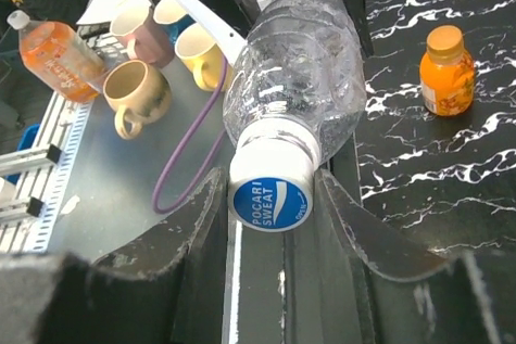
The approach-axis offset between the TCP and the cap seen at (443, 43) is 29.7 cm.
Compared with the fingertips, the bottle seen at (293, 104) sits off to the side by 0.8 cm to the right.
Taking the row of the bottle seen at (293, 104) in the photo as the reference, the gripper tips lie below it.
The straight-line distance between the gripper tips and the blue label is 1.6 cm.
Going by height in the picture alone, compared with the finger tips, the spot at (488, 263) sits lower.
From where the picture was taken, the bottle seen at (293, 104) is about 15.7 cm away.
